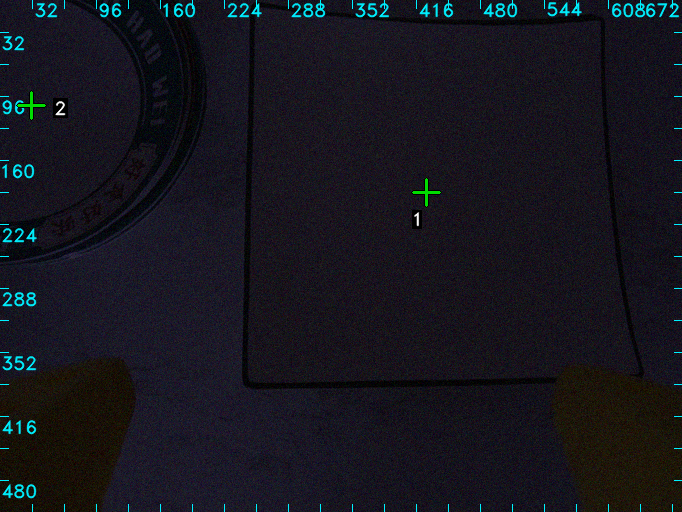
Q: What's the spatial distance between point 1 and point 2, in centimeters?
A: 23.5
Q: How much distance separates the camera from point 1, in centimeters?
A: 26.7
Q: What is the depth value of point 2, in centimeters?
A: 23.2
